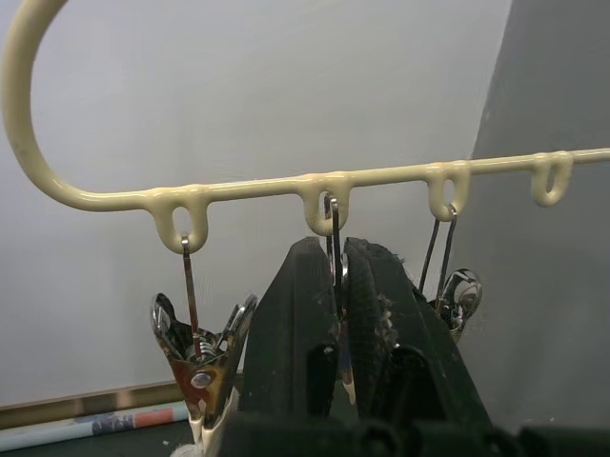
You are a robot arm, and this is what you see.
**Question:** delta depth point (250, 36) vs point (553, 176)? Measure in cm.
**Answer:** 44.2

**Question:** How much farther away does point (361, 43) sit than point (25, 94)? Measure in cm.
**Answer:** 56.0

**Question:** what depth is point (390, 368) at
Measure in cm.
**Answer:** 6.4

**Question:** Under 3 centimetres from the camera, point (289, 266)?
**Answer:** No.

